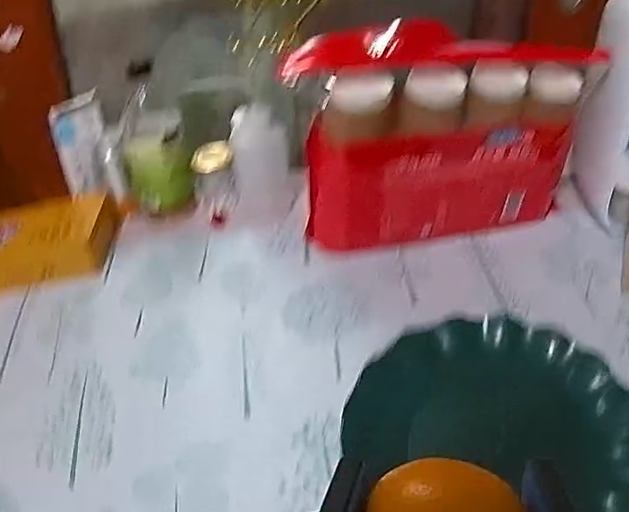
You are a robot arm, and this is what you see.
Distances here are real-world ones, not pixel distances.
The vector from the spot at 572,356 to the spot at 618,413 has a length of 7 cm.
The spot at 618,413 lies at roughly 36 cm from the camera.
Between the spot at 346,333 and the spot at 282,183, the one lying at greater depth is the spot at 282,183.
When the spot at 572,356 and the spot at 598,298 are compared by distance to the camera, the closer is the spot at 572,356.
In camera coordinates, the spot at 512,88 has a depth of 46 cm.
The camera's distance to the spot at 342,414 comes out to 39 cm.
